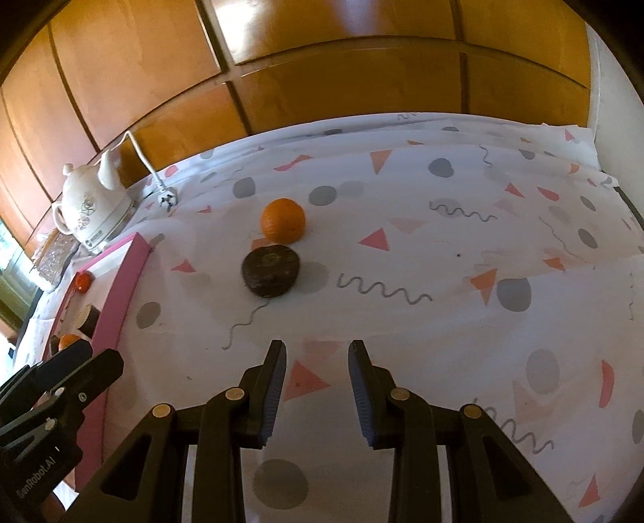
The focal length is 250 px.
What's the straight distance from the dark round fruit at (271, 272) over to the pink-rimmed tray at (121, 298)? Round it.
Answer:
about 7 inches
how much behind point (198, 425) is point (421, 134)
Round it.
Answer:
about 9 inches
How far back from the lens is the dark round fruit at (271, 272)? Round it.
Answer:
about 7 inches
What depth does the camera see point (329, 467) at? Round it.
Answer:
about 4 inches
